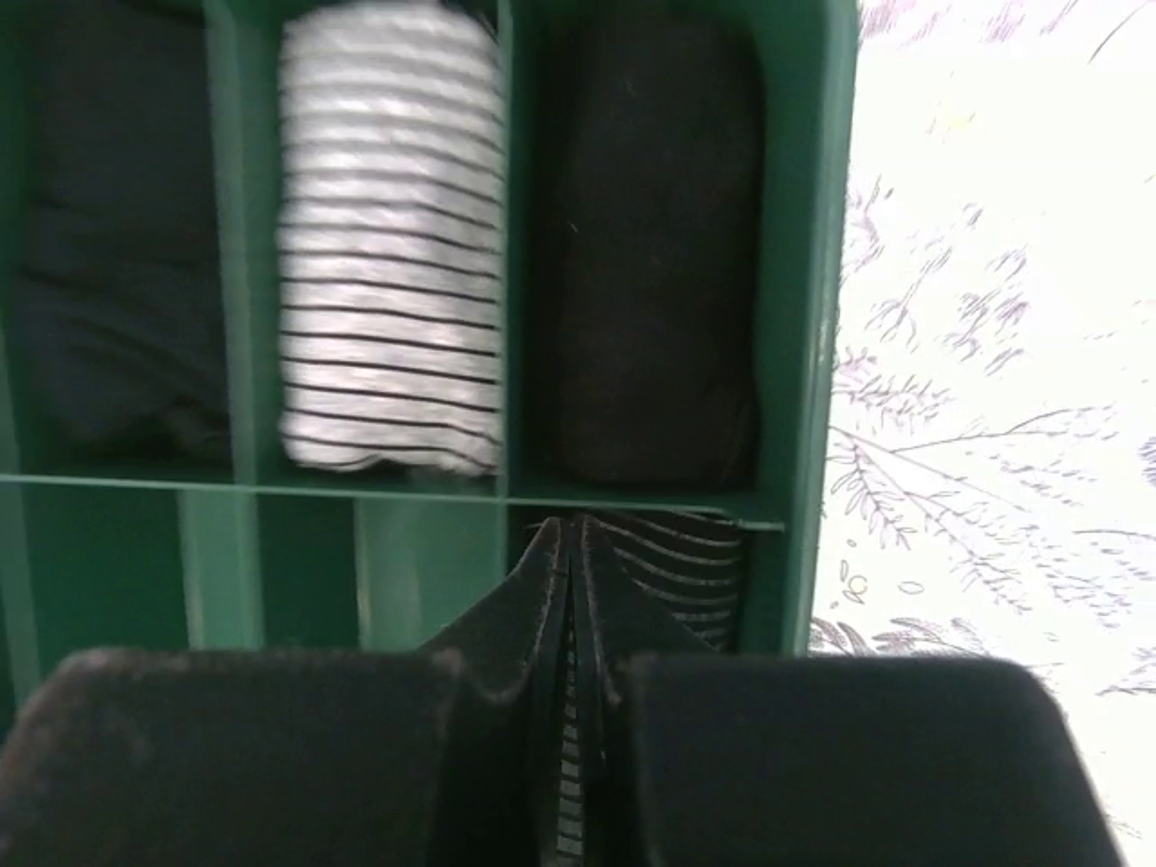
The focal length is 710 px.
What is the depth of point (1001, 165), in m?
0.20
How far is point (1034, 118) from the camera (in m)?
0.20
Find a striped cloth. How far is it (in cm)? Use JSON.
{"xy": [391, 89], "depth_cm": 15.4}
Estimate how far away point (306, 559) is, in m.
0.19
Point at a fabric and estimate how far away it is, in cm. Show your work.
Pixel: (647, 130)
Endpoints: (534, 245), (756, 251)
Size in pixels = sqrt((756 - 534)^2 + (251 - 245)^2) = 222 px
True size ≈ 5.2 cm
Depth = focal length * true size / size in pixels = 710 * 5.2 / 222 = 16.6 cm
